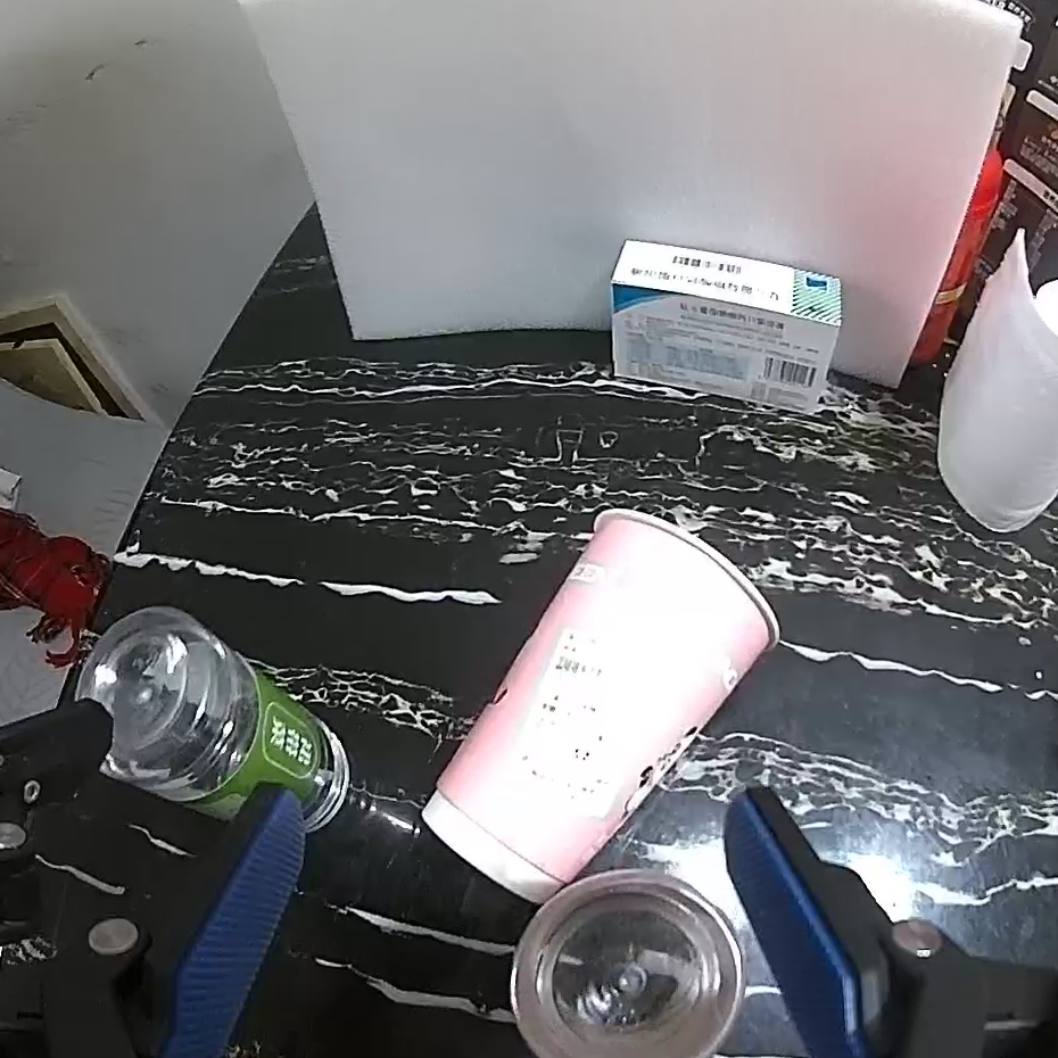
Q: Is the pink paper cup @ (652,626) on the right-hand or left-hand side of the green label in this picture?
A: right
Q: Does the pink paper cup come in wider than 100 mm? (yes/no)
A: no
